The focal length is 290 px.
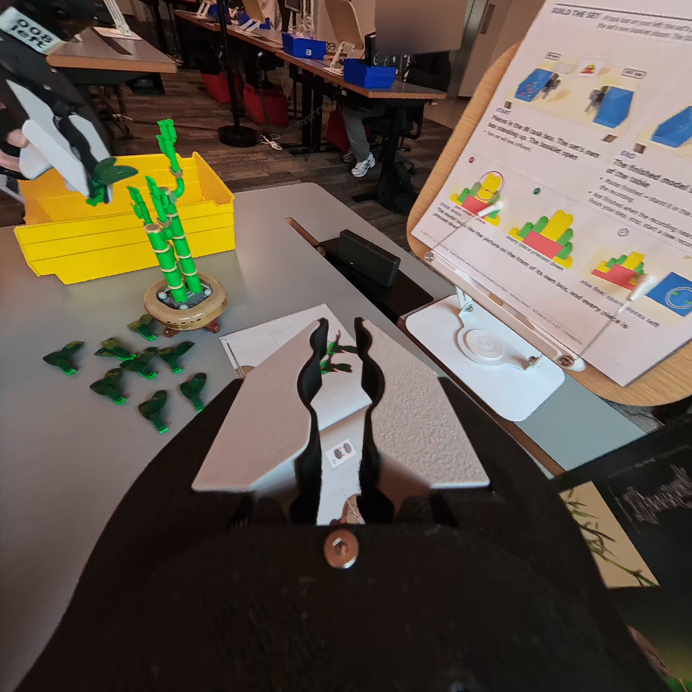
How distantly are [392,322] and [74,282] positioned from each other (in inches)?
19.82

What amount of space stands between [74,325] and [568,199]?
612 millimetres

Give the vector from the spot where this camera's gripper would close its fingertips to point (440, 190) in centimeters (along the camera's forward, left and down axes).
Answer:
(21.6, -12.2, -18.5)

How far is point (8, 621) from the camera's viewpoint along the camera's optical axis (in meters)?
0.221

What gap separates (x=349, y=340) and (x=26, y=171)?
389 millimetres

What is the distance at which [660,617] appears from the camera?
18.7 cm

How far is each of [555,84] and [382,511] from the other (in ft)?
1.476

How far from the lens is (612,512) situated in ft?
0.701

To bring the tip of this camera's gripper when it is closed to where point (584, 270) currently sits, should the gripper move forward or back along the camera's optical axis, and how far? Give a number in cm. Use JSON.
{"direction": "forward", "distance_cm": 12.4}

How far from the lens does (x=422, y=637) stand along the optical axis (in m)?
0.041

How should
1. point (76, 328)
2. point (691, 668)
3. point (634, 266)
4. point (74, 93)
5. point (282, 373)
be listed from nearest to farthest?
point (282, 373), point (691, 668), point (634, 266), point (74, 93), point (76, 328)

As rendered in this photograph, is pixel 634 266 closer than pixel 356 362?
Yes

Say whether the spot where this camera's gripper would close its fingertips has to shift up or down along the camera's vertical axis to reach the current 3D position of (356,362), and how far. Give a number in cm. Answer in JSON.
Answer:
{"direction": "down", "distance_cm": 3.7}

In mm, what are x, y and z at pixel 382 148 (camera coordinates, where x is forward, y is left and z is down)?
(2777, -353, -1891)

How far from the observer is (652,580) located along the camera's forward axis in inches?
7.53

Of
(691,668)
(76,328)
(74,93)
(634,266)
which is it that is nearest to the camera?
(691,668)

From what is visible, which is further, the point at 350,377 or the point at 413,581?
the point at 350,377

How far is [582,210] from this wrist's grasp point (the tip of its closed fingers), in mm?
279

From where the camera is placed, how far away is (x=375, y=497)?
0.308 metres

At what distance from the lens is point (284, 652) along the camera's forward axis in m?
0.040

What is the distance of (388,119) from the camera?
2.245 m

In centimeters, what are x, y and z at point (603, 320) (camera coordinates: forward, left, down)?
(26.9, -23.9, -2.4)

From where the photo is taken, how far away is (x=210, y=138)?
2.848 meters

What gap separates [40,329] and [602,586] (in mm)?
571

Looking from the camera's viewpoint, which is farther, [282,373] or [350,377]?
[350,377]

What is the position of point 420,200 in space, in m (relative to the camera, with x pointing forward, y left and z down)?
(0.393, -0.101, -0.196)

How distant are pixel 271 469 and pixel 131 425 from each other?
346mm
